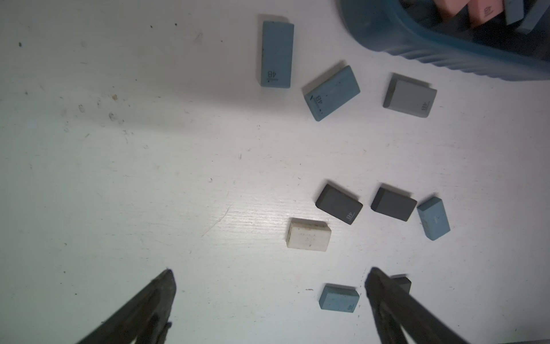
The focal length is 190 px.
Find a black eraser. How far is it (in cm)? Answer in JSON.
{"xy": [335, 202], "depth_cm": 19.9}
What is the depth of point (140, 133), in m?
0.17
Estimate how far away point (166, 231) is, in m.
0.19
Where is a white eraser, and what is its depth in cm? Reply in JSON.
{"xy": [308, 237], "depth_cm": 20.4}
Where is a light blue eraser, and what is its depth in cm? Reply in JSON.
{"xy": [432, 213], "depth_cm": 21.8}
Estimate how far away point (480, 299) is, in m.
0.28
